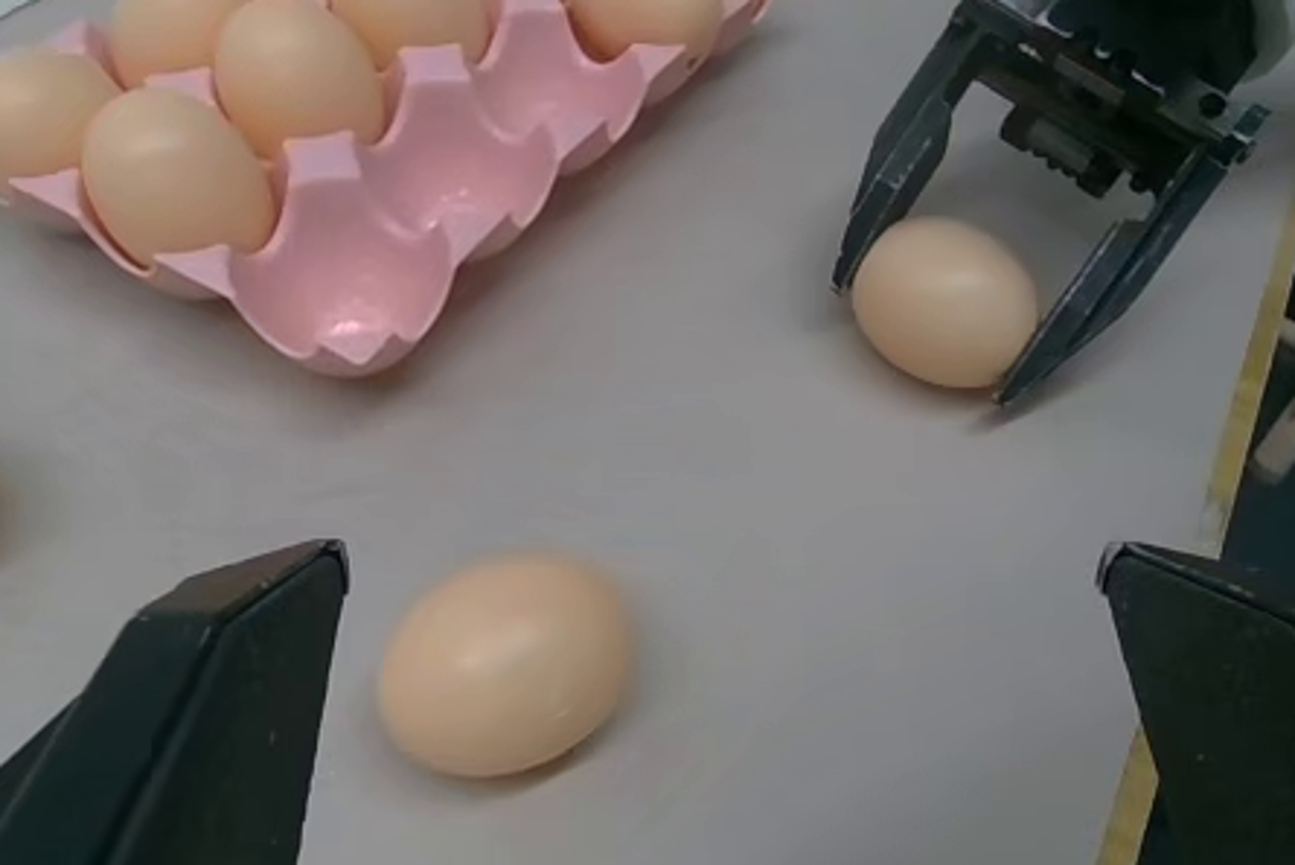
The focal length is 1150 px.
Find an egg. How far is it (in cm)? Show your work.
Position in the image: (510, 662)
Opposite edges: (378, 709), (630, 625)
Apparent size = sqrt((630 - 378)^2 + (709 - 625)^2) = 266 px
Real size ≈ 4.8 cm
Depth = focal length * real size / apparent size = 1150 * 4.8 / 266 = 20.8 cm
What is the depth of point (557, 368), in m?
0.28
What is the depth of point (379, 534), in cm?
24.4
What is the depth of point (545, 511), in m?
0.25
